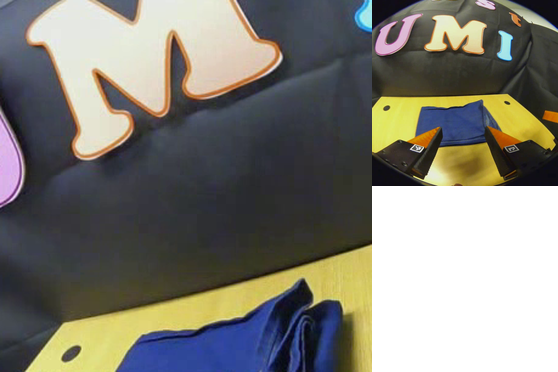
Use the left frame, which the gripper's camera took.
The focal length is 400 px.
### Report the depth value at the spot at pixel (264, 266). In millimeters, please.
682 millimeters.

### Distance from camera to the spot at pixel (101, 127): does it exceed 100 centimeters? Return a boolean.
False

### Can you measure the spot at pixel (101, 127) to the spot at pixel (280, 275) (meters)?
Close to 0.430 meters.

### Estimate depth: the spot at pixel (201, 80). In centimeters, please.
Depth: 59.5 centimeters.

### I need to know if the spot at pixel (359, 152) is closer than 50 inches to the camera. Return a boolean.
True

